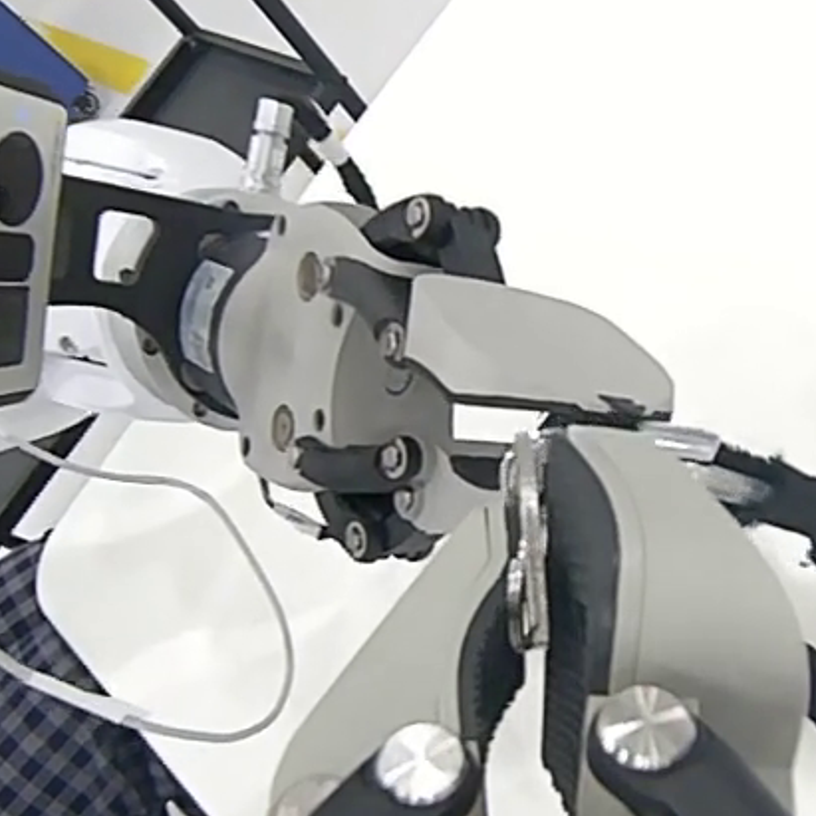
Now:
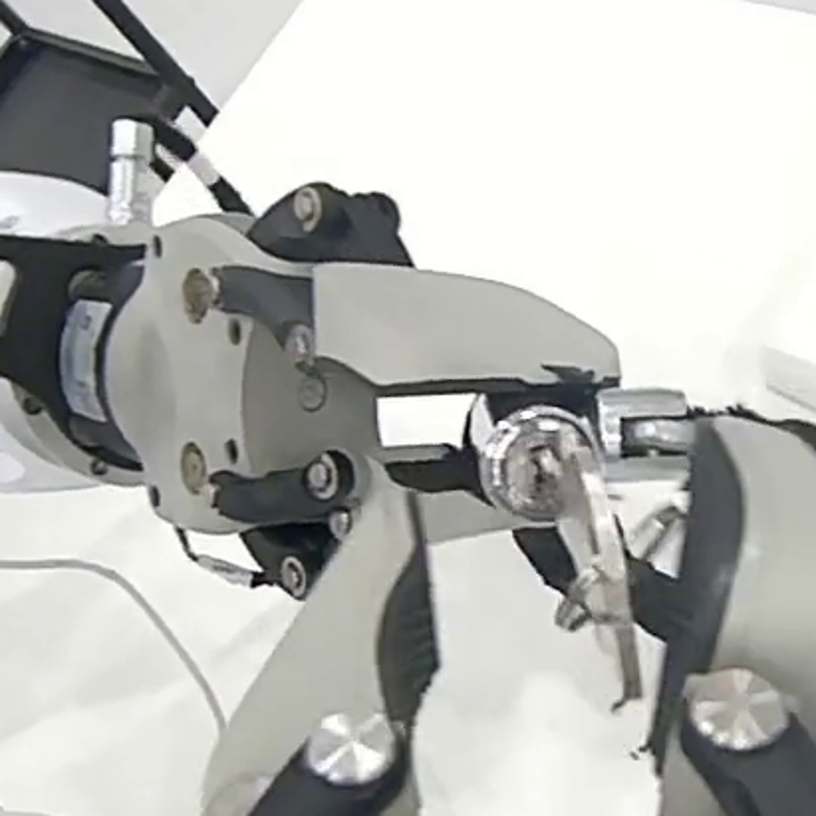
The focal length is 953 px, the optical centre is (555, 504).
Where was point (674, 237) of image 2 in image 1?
[791, 230]
